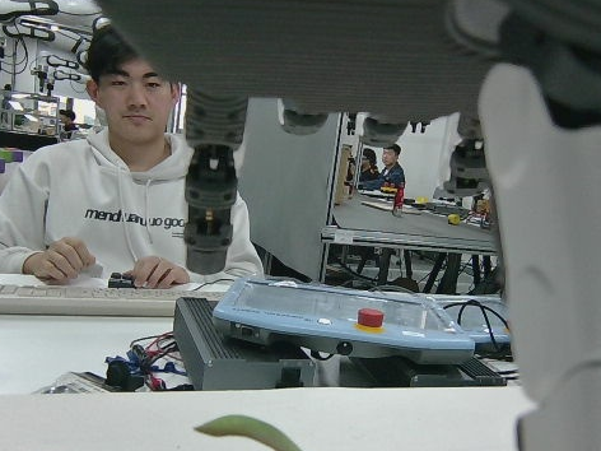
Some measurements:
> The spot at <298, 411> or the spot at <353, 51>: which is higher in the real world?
the spot at <353, 51>
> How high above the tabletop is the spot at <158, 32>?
226mm
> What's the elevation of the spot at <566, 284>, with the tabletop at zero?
201mm
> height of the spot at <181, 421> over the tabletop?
0mm
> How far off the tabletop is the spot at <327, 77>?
225mm
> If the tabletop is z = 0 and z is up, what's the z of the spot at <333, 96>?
222mm
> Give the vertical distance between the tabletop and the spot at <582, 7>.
233mm
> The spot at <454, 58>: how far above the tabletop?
230mm
